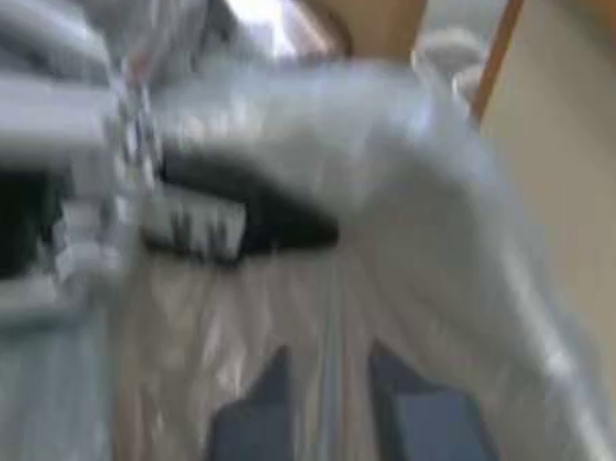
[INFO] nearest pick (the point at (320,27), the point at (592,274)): point at (592,274)
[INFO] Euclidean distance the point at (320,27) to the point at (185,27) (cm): 25.7
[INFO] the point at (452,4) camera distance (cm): 139.3
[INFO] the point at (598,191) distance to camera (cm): 38.5
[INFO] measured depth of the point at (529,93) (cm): 42.0
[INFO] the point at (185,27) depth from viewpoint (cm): 95.6
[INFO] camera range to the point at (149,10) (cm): 91.6
